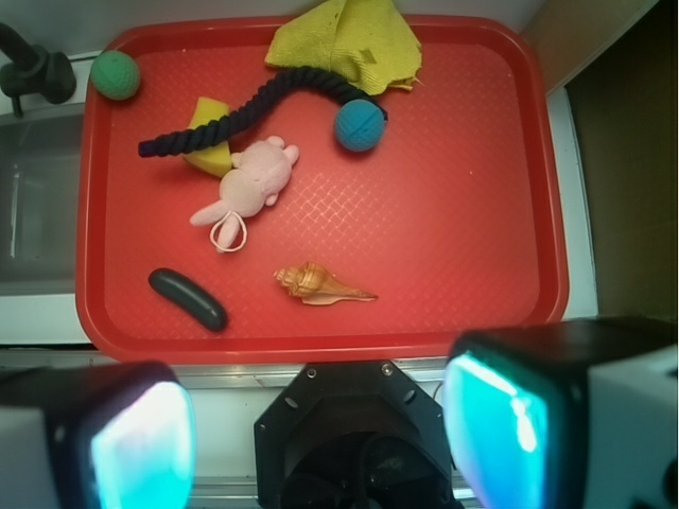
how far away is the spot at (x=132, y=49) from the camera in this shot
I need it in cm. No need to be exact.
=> 32 cm
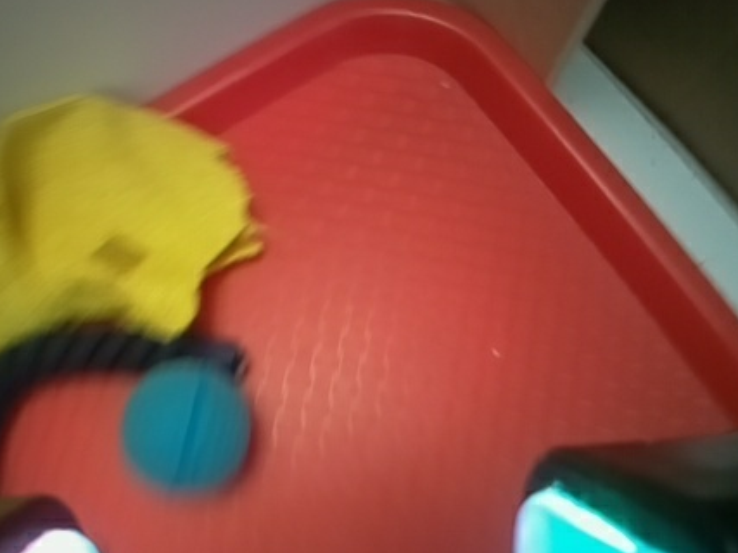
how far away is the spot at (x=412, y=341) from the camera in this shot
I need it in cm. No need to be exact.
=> 21 cm
